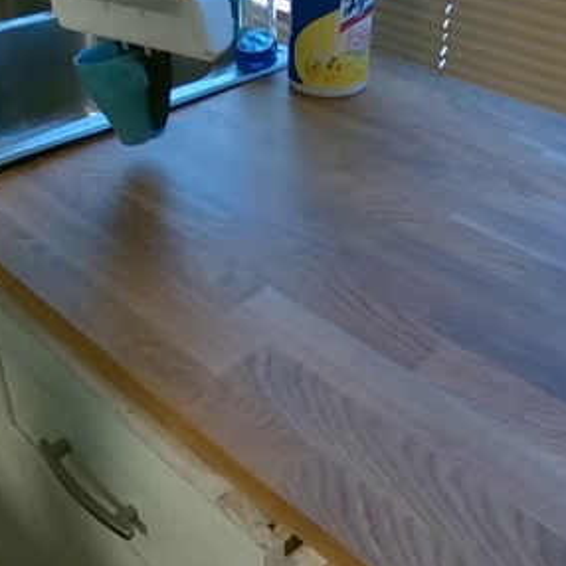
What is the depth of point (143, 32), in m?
0.735
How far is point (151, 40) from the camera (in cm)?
73.7
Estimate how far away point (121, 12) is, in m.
0.737
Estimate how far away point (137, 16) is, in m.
0.729
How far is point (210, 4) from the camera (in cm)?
68.2
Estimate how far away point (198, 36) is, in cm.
70.0
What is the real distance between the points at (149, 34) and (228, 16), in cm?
8.1
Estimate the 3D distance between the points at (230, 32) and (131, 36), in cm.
10.3
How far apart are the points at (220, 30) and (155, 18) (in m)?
0.066
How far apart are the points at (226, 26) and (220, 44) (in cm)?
1.7
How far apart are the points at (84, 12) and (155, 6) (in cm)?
9.6
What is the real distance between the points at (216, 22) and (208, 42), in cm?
1.9
